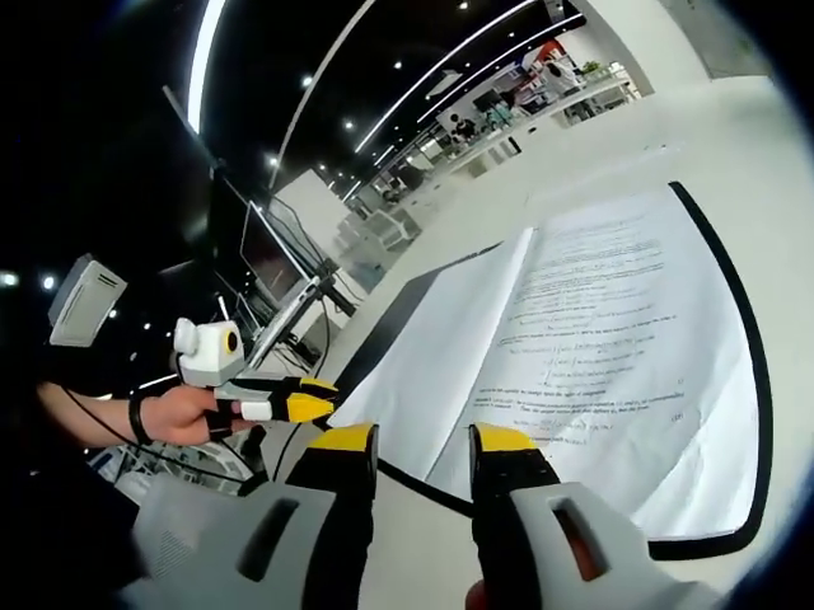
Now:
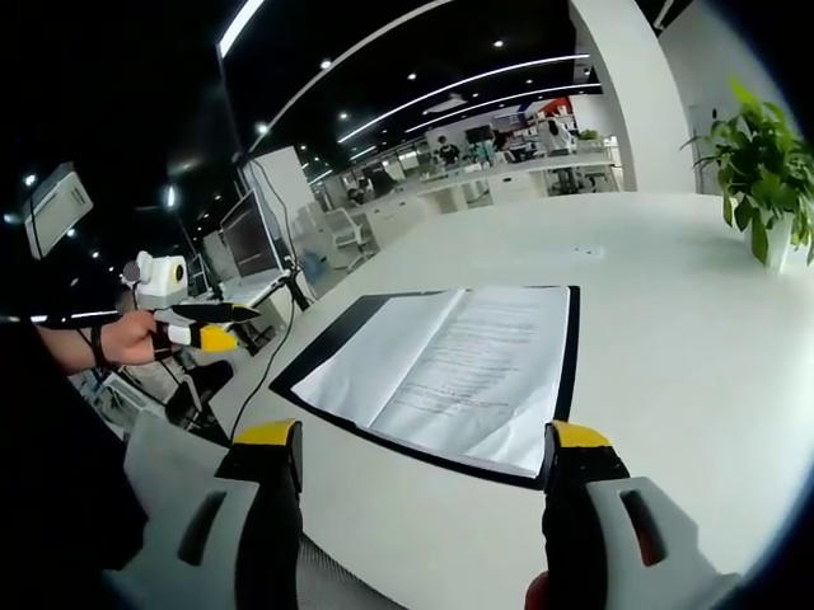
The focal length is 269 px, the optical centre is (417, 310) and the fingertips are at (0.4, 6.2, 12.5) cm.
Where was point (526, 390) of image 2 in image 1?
[703, 354]
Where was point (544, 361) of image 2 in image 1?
[707, 291]
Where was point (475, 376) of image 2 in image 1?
[599, 350]
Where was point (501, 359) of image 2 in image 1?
[633, 306]
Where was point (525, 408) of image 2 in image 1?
[717, 393]
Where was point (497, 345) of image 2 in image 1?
[617, 284]
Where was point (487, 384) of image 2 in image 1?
[628, 360]
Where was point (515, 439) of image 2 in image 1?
[713, 469]
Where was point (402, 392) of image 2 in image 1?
[475, 408]
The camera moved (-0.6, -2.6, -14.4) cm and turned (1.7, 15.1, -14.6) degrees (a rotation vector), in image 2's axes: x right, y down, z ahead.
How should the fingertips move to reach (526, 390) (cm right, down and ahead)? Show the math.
Match in image 1: (703, 354)
Lens distortion: too large to triangulate
Depth ≈ 24.5 cm
Right of the camera ≈ 10.9 cm
Down from the camera ≈ 8.0 cm
From the fingertips = (right, down, depth) − fingertips = (10.9, 8.0, 24.5) − (0.4, 6.2, 12.5) = (10.5, 1.8, 12.0) cm
Between the fingers? no
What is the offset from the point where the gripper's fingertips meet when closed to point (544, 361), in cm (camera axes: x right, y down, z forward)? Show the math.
Match in image 1: (707, 291)
Lens distortion: too large to triangulate
Depth ≈ 27.0 cm
Right of the camera ≈ 14.1 cm
Down from the camera ≈ 5.6 cm
From the fingertips = (right, down, depth) − fingertips = (14.1, 5.6, 27.0) − (0.4, 6.2, 12.5) = (13.7, -0.6, 14.5) cm
Between the fingers? no
